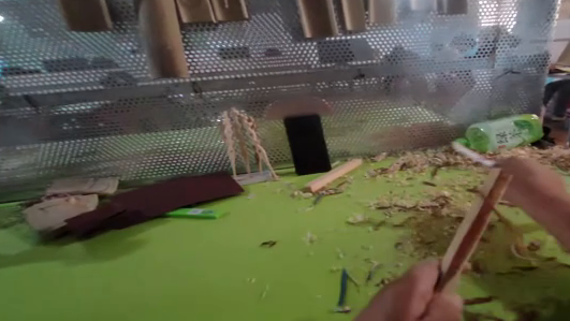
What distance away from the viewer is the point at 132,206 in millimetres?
699

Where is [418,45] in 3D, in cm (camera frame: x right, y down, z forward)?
(207.7, -239.1, 497.9)

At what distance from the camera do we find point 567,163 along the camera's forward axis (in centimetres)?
58.4

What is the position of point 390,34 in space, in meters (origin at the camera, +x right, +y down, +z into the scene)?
(2.013, -3.213, 6.188)

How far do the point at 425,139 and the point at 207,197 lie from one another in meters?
0.569

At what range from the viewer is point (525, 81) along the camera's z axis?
0.711 m

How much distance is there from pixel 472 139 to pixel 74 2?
833 millimetres

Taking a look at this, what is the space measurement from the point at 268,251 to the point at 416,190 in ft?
0.971

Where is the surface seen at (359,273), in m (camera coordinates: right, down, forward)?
(0.090, 0.180, 0.403)

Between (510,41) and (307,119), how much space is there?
0.516 meters

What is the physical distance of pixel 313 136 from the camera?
746mm

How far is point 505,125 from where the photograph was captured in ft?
2.217

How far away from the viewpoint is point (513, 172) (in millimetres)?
401

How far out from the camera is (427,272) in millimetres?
259

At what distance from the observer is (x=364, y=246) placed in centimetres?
45.7

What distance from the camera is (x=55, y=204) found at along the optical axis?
76.0 cm
